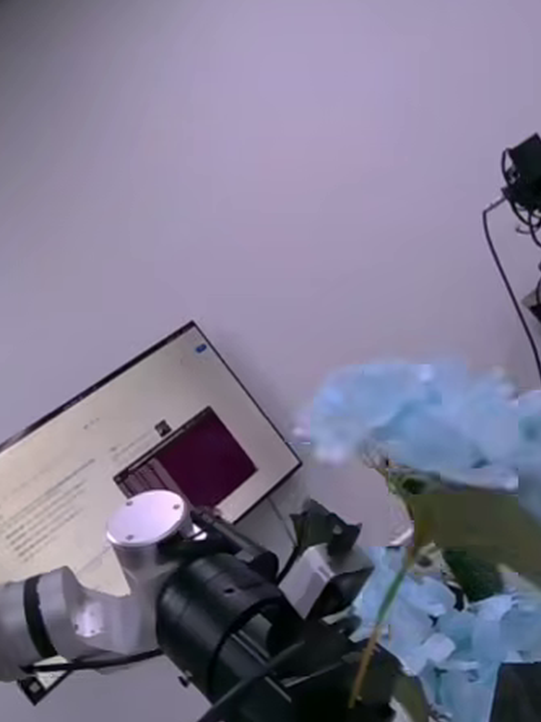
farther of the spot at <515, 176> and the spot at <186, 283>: the spot at <186, 283>
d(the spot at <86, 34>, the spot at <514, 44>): 1.56 m
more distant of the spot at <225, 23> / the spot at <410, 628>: the spot at <225, 23>
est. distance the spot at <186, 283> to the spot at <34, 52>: 1.05 m
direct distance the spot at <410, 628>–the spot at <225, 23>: 2.36 m
